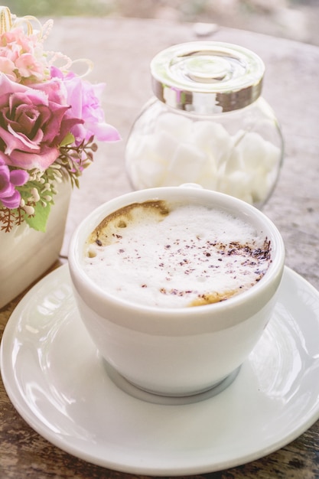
### Does the white coffee cup fit in 4 centimetres of space side to side?
A. No B. Yes
A.

### Does the glass jar fit in 17 centimetres of space side to side?
A. No B. Yes
B.

### Estimate how far from the lens the coffee crema is.
A. 43.1 centimetres B. 20.4 centimetres
A.

### Which of these is bigger in the real scene: the coffee crema or the jar metal lid?
A. the jar metal lid B. the coffee crema
B.

### Please report the distance between the lens and the purple flower at column 86, row 109.
A. 48.7 centimetres B. 29.3 centimetres C. 17.6 centimetres
A.

